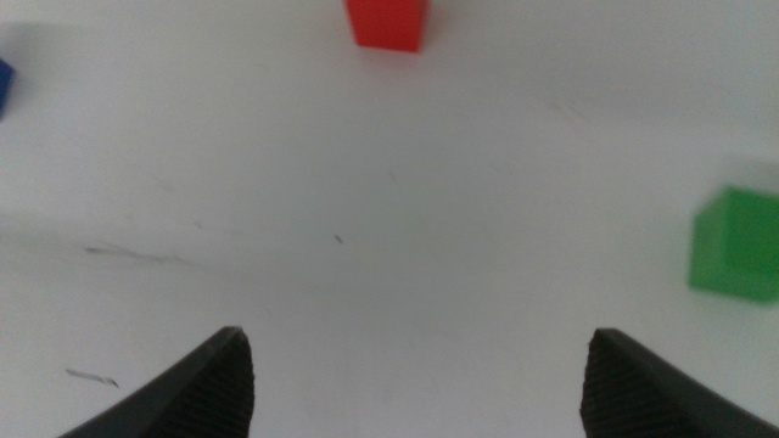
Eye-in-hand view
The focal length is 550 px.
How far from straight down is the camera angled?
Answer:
22°
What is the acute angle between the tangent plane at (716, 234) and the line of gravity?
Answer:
1°
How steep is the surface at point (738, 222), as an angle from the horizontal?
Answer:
13°
